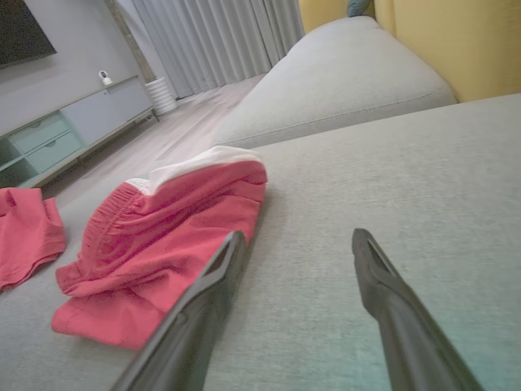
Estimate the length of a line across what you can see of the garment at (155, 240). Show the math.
Real size ≈ 18.9 cm
Opposite edges: (62, 333), (247, 150)
Apparent size = √((247 - 62)² + (333 - 150)²) = 260 px
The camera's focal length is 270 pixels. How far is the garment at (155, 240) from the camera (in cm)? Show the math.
Depth = focal length · real size / apparent size = 270 · 18.9 / 260 = 19.6 cm
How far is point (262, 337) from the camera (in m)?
0.154
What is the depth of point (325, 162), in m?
0.286
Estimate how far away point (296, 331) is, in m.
0.151
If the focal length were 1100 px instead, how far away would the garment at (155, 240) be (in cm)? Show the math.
Depth = focal length · real size / apparent size = 1100 · 18.9 / 260 = 80.0 cm
